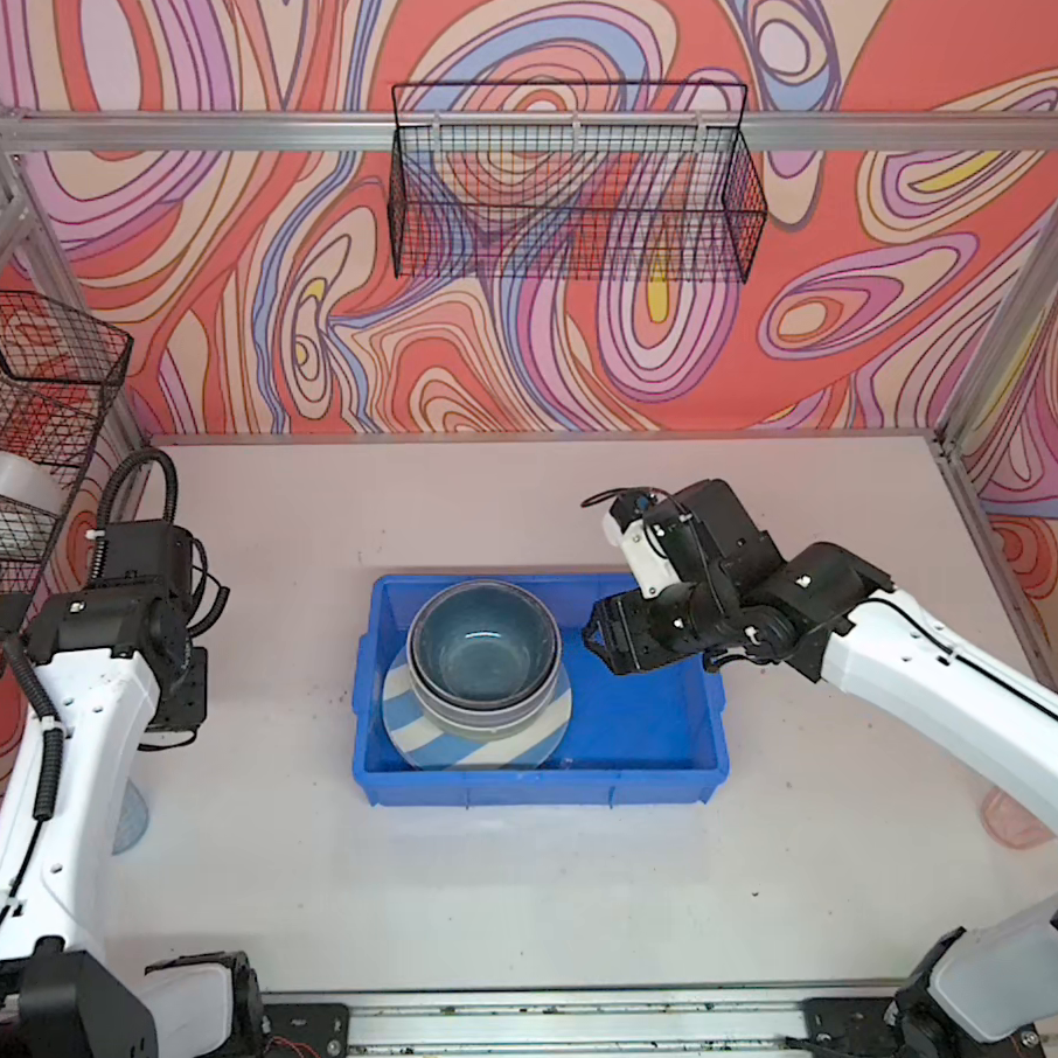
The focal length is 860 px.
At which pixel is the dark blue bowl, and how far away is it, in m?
(486, 660), 0.889 m
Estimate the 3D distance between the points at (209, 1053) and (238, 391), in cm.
84.2
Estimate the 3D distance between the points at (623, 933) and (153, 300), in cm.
92.4
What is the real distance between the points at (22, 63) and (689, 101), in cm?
70.0
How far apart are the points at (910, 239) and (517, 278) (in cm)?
49.0
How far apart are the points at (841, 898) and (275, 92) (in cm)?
100.9
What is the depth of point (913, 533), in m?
1.149
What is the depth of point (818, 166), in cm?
99.7
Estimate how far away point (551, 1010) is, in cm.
77.7
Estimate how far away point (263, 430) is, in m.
1.270
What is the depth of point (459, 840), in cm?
87.3
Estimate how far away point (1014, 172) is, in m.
0.997
